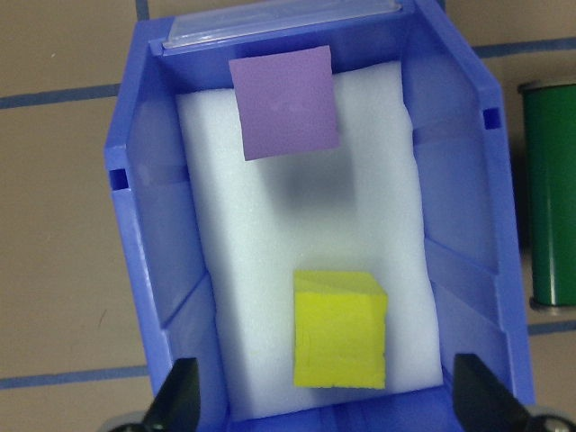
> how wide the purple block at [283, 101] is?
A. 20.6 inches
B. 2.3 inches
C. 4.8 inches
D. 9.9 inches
B.
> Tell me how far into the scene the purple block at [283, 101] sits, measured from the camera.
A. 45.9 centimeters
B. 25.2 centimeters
B.
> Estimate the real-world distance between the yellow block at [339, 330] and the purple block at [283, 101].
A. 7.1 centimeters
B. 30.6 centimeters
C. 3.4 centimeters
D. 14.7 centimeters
D.
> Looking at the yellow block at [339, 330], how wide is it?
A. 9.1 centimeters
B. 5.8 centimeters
B.
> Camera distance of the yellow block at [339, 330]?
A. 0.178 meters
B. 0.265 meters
B.
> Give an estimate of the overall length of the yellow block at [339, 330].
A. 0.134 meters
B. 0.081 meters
B.
